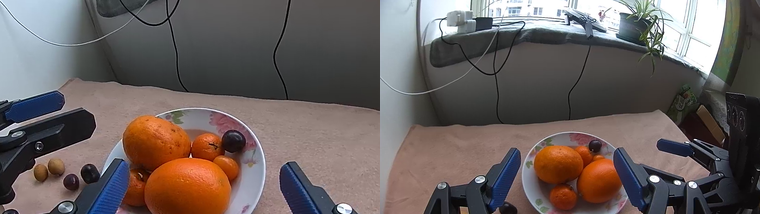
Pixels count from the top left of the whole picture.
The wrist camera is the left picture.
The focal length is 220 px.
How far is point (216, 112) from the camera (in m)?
0.27
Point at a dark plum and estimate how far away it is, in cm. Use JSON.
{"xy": [233, 141], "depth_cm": 22.2}
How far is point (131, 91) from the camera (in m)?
0.40
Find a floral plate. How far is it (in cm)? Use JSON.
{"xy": [255, 164], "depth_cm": 20.4}
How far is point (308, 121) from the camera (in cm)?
26.5
